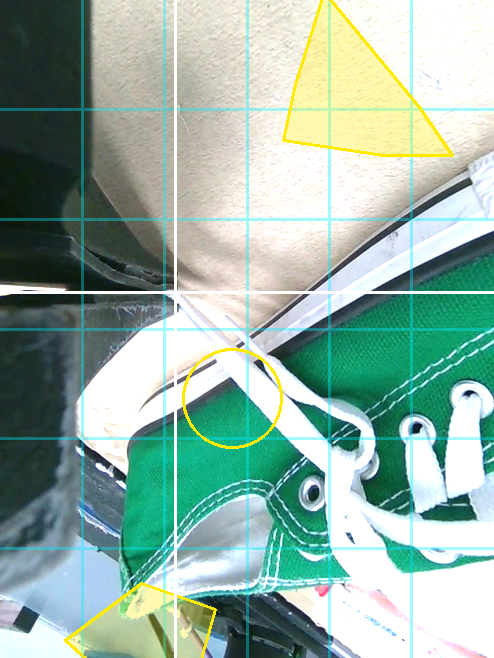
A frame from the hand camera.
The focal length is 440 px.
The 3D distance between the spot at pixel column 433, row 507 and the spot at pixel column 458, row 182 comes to 3 in.
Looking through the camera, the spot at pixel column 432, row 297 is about 4 in away.
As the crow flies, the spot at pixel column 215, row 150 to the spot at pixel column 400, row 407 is 3 in.
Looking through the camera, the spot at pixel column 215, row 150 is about 5 in away.
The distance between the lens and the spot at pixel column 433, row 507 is 4 in.
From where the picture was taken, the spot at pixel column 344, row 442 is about 5 in away.
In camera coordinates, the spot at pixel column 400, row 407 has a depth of 4 in.
